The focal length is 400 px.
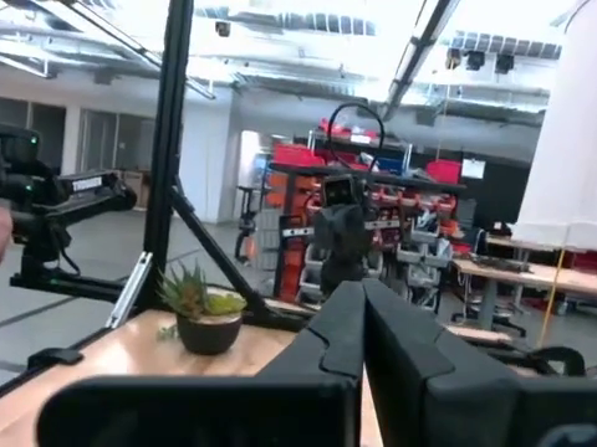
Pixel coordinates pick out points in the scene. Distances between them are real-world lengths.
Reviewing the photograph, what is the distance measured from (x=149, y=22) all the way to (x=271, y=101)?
153.5 cm

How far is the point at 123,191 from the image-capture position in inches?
37.04

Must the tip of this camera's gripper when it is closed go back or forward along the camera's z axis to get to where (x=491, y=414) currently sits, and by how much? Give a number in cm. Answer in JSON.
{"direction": "back", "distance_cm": 7.1}

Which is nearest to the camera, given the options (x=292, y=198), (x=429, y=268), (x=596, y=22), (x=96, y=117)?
(x=596, y=22)

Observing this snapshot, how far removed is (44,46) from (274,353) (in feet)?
18.846

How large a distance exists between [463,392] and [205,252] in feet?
2.425

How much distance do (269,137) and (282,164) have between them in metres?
2.333

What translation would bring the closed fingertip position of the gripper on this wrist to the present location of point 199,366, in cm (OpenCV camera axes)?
(-15.4, 18.2, 45.9)

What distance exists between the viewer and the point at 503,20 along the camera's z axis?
354.8 cm

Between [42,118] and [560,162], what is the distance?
591.2 cm

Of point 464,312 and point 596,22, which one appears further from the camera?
point 464,312

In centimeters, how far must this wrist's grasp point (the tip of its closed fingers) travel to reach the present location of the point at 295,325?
65.7

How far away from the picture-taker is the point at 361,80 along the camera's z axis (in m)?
4.711

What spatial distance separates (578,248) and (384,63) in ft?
15.726

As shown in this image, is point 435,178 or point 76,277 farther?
point 435,178

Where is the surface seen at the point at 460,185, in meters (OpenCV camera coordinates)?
(0.929, -0.217, 2.247)

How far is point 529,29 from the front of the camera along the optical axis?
3599 mm

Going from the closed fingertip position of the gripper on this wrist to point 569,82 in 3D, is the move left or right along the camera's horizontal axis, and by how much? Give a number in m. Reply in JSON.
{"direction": "right", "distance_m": 0.181}

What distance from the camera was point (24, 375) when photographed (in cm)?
49.4

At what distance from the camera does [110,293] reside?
793 millimetres

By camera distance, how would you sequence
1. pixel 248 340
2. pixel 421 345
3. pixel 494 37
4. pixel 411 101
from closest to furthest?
pixel 421 345 < pixel 248 340 < pixel 494 37 < pixel 411 101

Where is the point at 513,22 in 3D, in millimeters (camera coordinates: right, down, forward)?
(1969, -1844, 3563)

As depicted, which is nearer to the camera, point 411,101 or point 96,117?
point 411,101

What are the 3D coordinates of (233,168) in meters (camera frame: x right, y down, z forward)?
(-0.794, -0.679, 4.998)

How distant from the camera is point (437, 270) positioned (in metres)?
2.283

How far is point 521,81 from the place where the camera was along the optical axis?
4274mm

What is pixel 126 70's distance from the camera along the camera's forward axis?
5010mm
